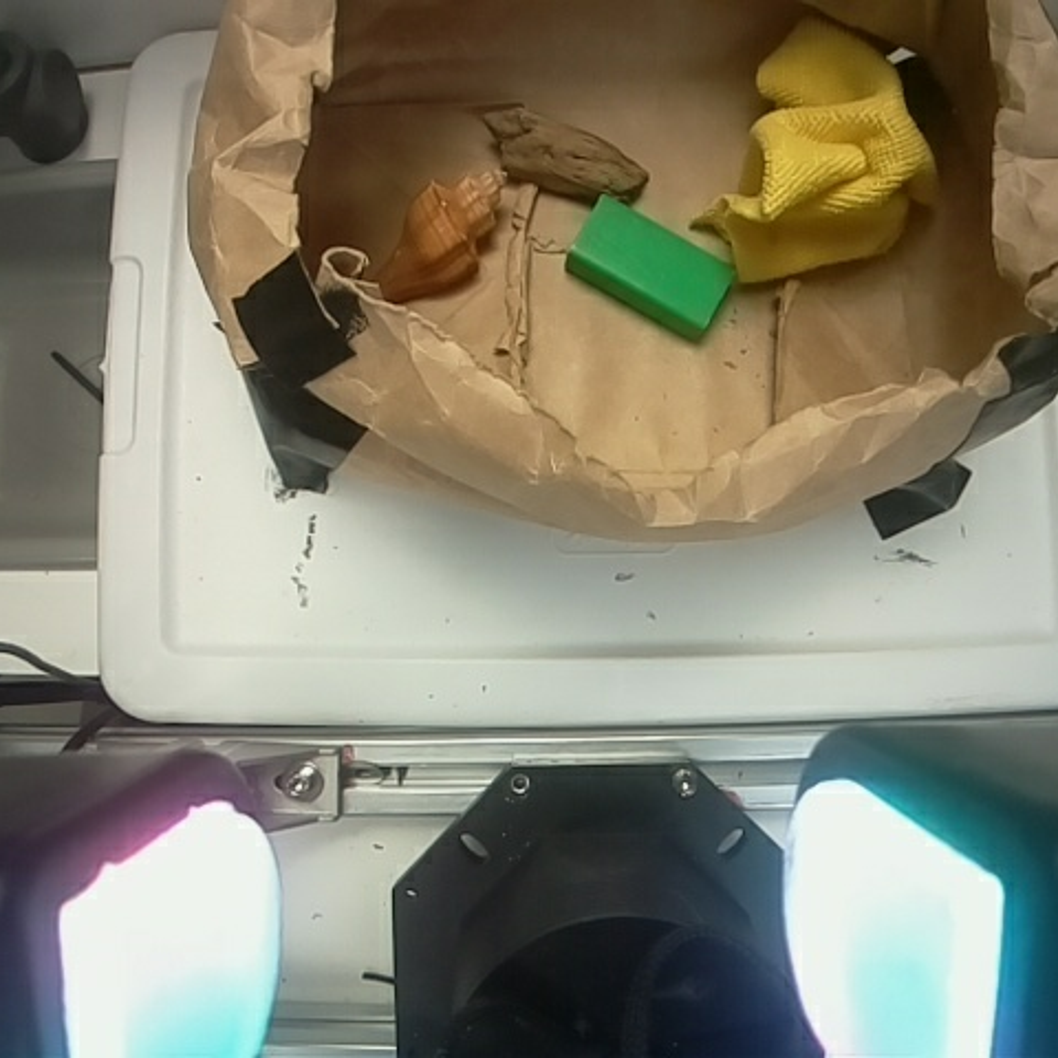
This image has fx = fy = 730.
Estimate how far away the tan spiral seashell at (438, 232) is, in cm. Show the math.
Actual size ≈ 2.9 cm
Edges: (407, 216), (478, 252)
Size in the image = √((478 - 407)² + (252 - 216)²) = 80 px
Depth = focal length · actual size / size in the image = 730 · 2.9 / 80 = 26.5 cm
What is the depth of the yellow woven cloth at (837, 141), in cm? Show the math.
Actual size ≈ 7.7 cm
Edges: (735, 261), (895, 74)
Size in the image = √((895 - 735)² + (261 - 74)²) = 246 px
Depth = focal length · actual size / size in the image = 730 · 7.7 / 246 = 22.8 cm
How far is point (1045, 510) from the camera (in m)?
0.276
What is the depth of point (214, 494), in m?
0.284
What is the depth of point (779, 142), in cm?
23.0
